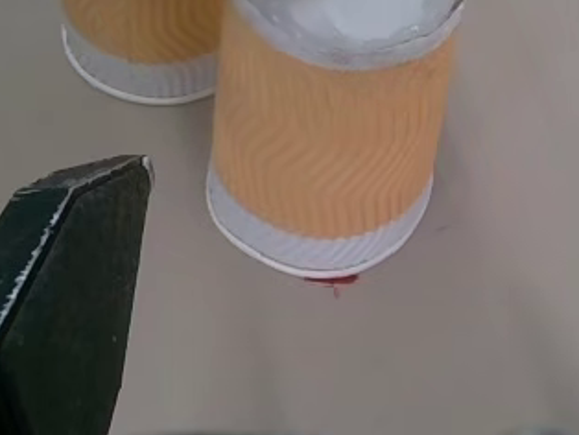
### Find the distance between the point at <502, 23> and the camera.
roughly 11.0 inches

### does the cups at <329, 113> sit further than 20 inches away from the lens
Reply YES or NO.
NO

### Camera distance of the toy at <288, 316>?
no toy visible

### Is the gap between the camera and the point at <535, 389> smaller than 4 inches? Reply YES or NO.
NO

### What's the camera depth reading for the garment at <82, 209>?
no garment in this image

